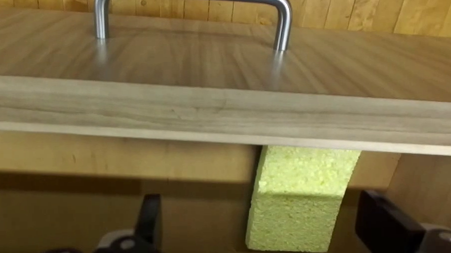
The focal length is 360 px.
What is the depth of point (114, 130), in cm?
15.3
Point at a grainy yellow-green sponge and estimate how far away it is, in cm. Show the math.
Pixel: (304, 175)
Edges: (253, 191), (339, 205)
Size in pixels = √((339 − 253)² + (205 − 191)²) = 87 px
Actual size ≈ 6.9 cm
Depth = focal length × actual size ÷ size in pixels = 360 × 6.9 ÷ 87 = 28.6 cm
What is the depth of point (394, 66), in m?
0.192
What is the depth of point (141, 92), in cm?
14.5
